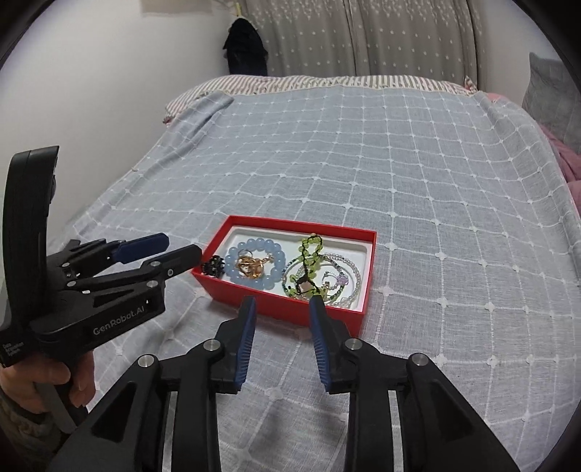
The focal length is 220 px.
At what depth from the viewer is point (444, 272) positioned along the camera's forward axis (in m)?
0.225

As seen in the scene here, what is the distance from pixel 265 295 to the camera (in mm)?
193

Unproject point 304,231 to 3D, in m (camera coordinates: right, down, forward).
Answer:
(0.022, -0.016, 0.251)

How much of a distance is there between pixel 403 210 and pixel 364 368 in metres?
0.318

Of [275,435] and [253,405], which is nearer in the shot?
[275,435]

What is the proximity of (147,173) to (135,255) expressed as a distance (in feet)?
2.042

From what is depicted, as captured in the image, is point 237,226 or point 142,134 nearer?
point 237,226

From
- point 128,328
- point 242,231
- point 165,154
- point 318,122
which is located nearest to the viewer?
point 128,328

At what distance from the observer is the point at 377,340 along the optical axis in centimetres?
19.2

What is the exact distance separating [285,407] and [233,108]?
101.4 cm

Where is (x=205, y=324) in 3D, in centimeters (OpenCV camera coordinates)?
(-9.3, 9.2, 23.9)

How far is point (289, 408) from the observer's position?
162mm

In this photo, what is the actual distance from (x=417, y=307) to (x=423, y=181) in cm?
29.4

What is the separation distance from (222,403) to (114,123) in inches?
73.71

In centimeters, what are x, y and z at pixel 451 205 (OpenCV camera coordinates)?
(29.2, -7.1, 30.5)

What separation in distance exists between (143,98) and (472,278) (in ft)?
7.046

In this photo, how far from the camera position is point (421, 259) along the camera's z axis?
0.816 ft

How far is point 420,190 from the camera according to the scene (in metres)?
0.352

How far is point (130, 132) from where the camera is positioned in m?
1.263

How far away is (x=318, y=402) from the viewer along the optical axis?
161 millimetres

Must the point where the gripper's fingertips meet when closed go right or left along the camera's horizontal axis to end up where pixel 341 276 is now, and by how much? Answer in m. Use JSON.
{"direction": "right", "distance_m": 0.055}

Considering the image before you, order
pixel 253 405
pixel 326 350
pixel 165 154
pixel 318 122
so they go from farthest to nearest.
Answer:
pixel 165 154
pixel 318 122
pixel 253 405
pixel 326 350

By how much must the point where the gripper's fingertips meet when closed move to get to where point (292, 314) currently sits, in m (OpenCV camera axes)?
(0.006, 0.029, 0.077)

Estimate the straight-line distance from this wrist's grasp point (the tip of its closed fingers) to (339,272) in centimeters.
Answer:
10.3

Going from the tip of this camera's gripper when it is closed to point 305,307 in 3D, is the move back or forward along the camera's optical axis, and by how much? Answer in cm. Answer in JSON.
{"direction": "forward", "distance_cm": 5.5}

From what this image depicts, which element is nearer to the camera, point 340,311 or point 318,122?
point 340,311

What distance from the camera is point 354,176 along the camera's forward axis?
408 mm
